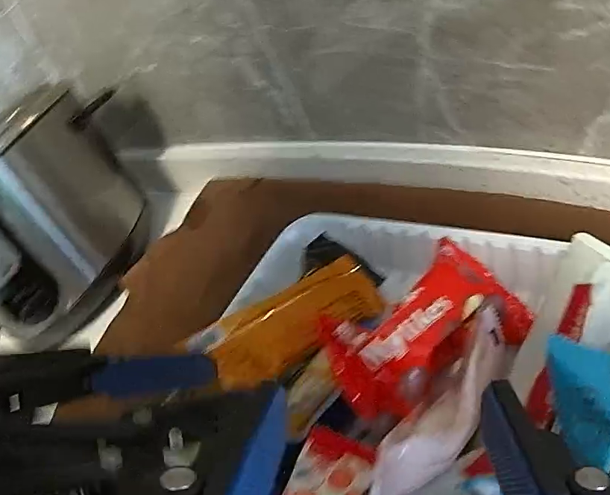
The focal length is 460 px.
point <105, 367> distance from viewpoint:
183mm
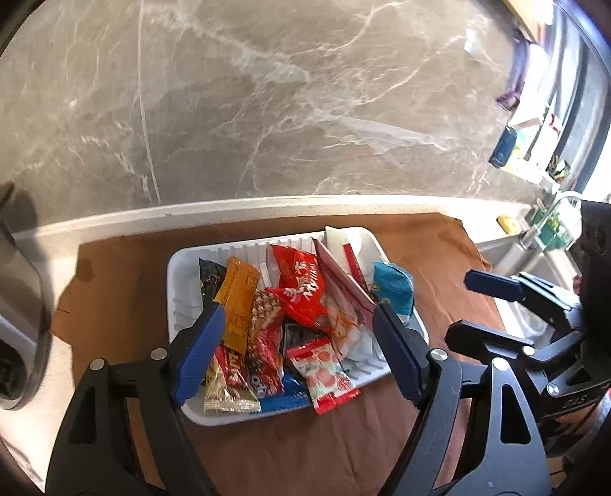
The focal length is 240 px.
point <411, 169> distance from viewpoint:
339mm
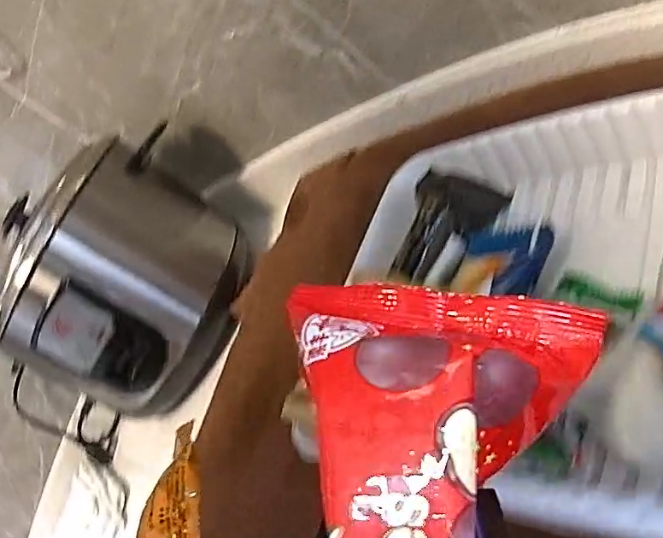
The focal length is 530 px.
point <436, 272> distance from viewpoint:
268mm
